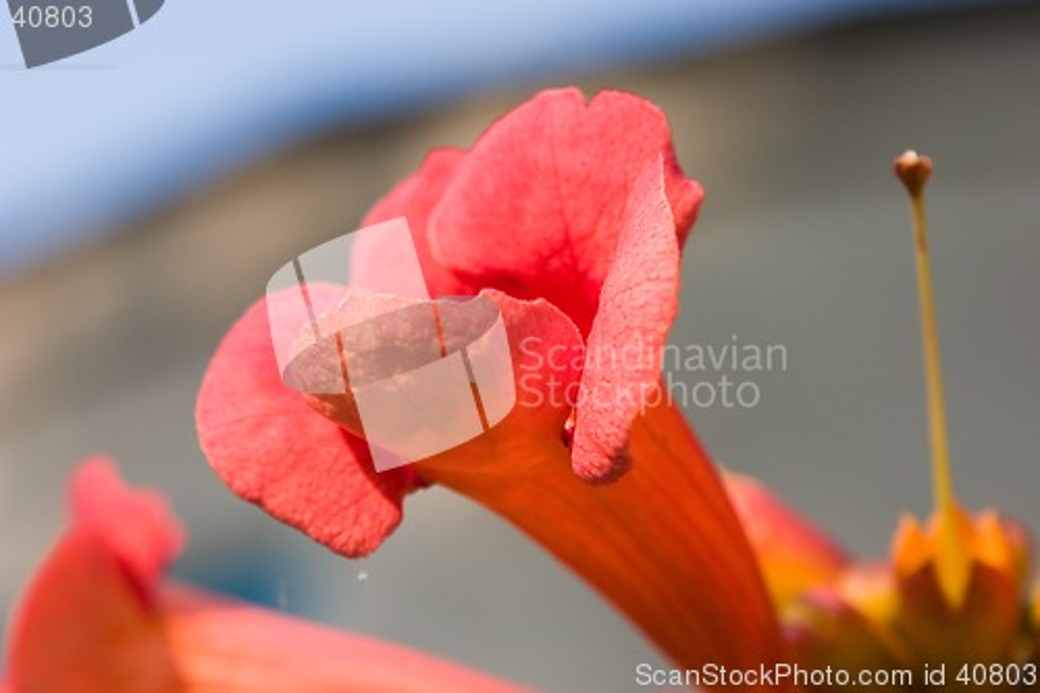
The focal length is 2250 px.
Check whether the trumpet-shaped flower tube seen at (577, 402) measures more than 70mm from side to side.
no
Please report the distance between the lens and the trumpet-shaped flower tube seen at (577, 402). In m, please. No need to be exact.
The depth is 0.18m.
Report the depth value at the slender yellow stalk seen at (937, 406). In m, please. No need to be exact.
The slender yellow stalk seen at (937, 406) sits about 0.22m away.
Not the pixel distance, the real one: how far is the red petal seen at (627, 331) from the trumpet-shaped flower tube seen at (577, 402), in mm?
13mm
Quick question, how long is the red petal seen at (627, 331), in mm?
About 24mm, I think.
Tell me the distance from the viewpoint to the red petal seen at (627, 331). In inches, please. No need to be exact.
Around 7in.
